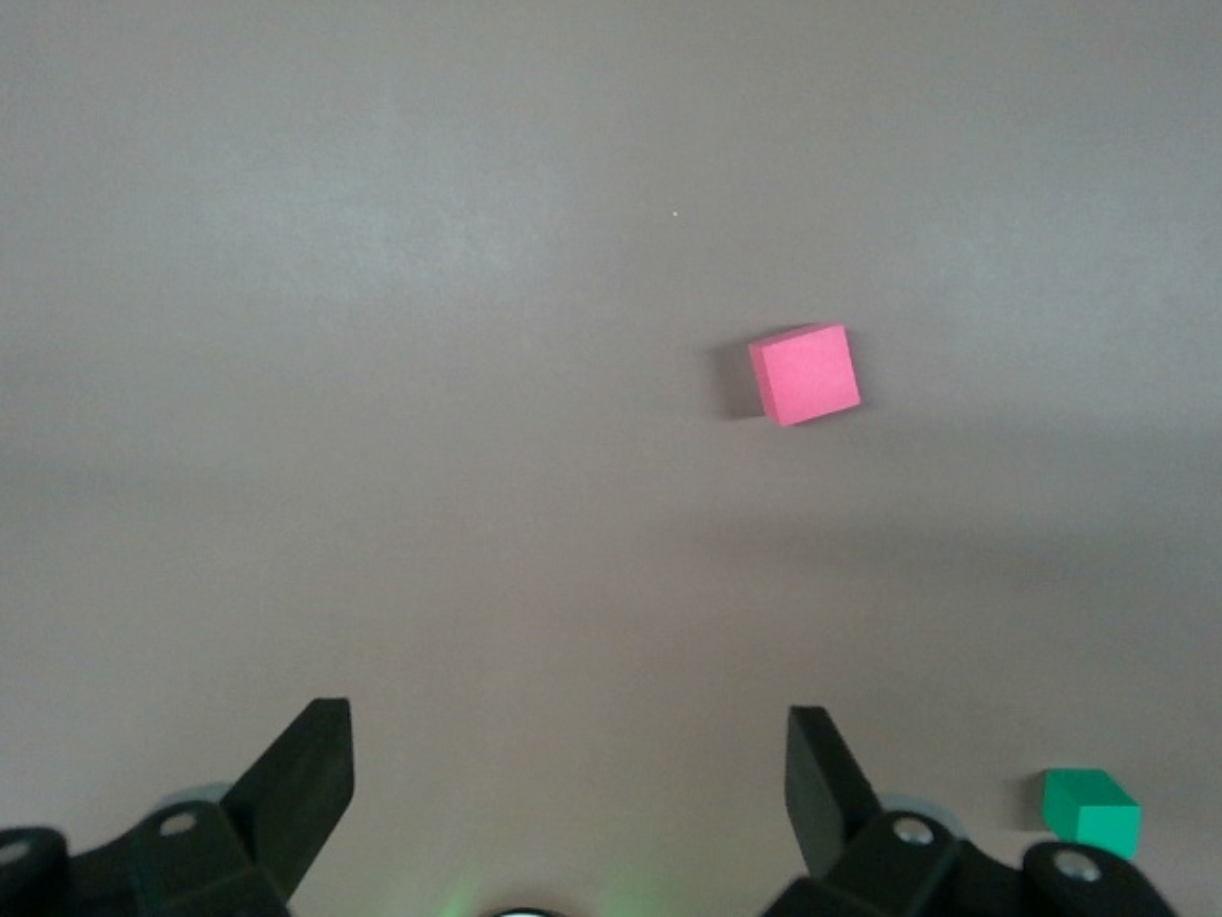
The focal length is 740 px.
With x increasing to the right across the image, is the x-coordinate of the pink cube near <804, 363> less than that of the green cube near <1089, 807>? yes
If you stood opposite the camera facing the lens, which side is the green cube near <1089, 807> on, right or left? left
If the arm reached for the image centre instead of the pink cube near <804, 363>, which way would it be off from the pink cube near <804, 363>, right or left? left
